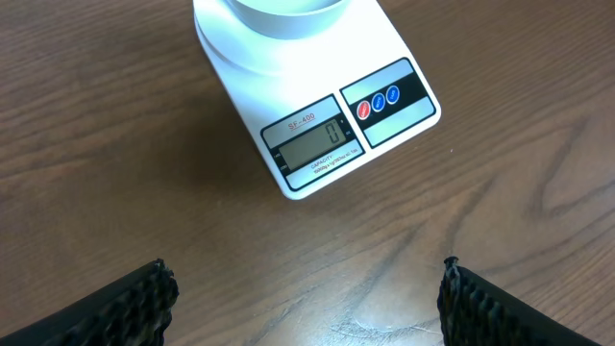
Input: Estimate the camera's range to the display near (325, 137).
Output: Its depth is about 249 millimetres.
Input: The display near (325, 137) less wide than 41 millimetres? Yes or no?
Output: yes
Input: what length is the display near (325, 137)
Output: close to 51 millimetres
